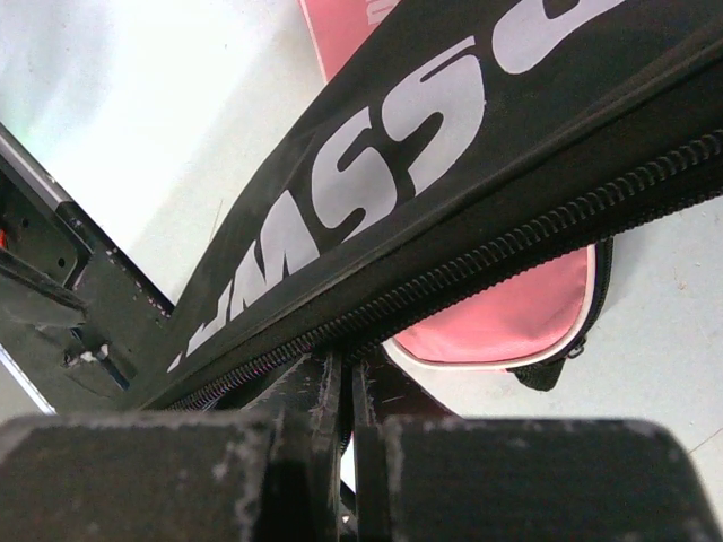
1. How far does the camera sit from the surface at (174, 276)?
about 29.8 cm
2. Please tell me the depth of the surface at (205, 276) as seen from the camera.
about 25.1 cm
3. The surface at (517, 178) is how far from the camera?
about 8.8 cm
